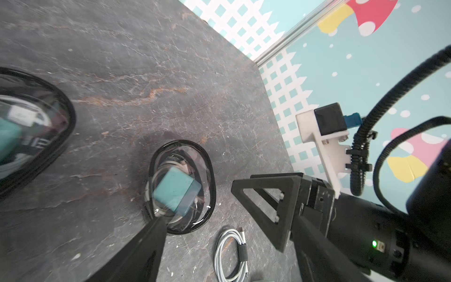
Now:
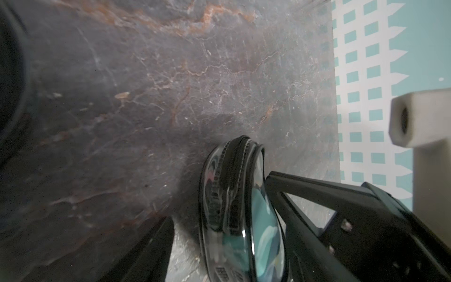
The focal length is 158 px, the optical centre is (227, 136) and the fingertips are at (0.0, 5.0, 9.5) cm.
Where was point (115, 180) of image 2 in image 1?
[100, 170]
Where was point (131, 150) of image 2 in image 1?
[108, 157]
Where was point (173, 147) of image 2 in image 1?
[132, 156]
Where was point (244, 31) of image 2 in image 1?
[178, 97]
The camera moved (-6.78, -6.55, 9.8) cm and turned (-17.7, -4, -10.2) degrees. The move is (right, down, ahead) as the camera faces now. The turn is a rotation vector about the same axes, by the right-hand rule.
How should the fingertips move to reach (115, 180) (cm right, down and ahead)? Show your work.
Same point in image 1: (100, 170)
Lens distortion: small
Without the rotation = (100, 170) rotated by (17.7, 4, 10.2) degrees = (117, 99)
Shift in y = 99 - 180 = -81 px
Pixels from centre = 99 - 136 = -37 px
Depth = (focal length * move down - pixels from centre * move ahead) / shift = (158 * (-6.55) - (-37) * 9.8) / (-81) = (-1034.9 - (-362.6)) / (-81) = -672.3 / (-81) = 8.3 cm
Right of the camera ≈ -6.0 cm
Down from the camera ≈ 2.1 cm
From the fingertips = (right, down, depth) - fingertips = (-6.0, 2.1, 8.3) - (0.0, 5.0, 9.5) = (-6.0, -2.9, -1.2) cm
Is that point where the fingertips would close? no
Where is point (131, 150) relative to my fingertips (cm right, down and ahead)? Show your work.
Same point in image 1: (108, 157)
Lens distortion: small
Without the rotation = (108, 157) rotated by (17.7, 4, 10.2) degrees = (124, 88)
Shift in y = 88 - 150 = -62 px
Pixels from centre = 88 - 136 = -48 px
Depth = (focal length * move down - pixels from centre * move ahead) / shift = (158 * (-6.55) - (-48) * 9.8) / (-62) = (-1034.9 - (-470.4)) / (-62) = -564.5 / (-62) = 9.1 cm
Right of the camera = (x - centre x) * depth / focal length = (131 - 227) * 9.1 / 158 = -5.5 cm
Down from the camera = (y - centre y) * depth / focal length = (150 - 136) * 9.1 / 158 = 0.8 cm
From the fingertips = (right, down, depth) - fingertips = (-5.5, 0.8, 9.1) - (0.0, 5.0, 9.5) = (-5.5, -4.2, -0.4) cm
Is that point where the fingertips would close? no
